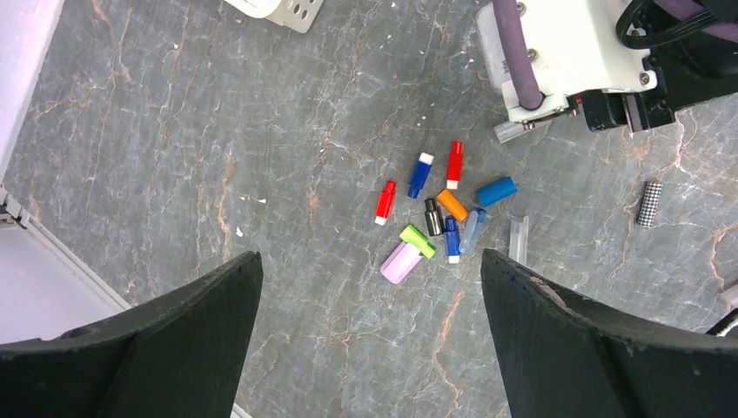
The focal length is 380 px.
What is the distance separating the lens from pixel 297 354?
0.412m

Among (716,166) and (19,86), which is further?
(19,86)

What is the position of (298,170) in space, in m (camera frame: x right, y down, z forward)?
(-0.076, -0.040, 0.375)

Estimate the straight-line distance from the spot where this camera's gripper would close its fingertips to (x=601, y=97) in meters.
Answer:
0.141

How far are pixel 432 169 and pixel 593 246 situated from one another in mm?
150

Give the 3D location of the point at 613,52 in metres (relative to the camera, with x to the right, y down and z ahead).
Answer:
(0.100, -0.066, 0.156)

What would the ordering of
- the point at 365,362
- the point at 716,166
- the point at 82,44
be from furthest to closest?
the point at 82,44, the point at 365,362, the point at 716,166

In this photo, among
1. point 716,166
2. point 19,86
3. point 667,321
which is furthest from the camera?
point 19,86

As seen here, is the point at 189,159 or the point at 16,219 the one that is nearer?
the point at 189,159

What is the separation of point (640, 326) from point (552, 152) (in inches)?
10.31

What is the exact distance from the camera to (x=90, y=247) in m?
0.470

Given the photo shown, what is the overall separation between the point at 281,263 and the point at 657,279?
343 mm

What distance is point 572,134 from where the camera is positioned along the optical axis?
304mm

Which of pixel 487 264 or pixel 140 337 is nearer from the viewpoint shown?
pixel 140 337

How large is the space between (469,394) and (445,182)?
0.208 m

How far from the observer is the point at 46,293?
493 mm

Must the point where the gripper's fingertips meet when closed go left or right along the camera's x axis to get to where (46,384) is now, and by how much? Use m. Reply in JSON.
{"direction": "left", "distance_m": 0.044}

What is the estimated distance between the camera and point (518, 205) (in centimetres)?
32.4

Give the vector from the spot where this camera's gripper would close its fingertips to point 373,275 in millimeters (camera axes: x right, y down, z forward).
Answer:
(1, 46, 223)

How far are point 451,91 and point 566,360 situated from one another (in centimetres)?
27.9

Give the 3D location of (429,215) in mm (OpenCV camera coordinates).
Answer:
(48, 5, 335)

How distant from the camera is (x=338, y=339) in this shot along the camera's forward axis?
0.395 m

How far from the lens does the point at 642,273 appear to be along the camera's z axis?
30.7 centimetres

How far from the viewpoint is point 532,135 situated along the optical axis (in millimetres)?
313

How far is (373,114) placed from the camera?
34.5 centimetres

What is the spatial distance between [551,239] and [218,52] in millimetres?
365

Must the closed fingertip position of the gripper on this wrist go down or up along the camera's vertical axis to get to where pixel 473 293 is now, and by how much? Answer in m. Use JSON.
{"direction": "down", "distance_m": 0.059}
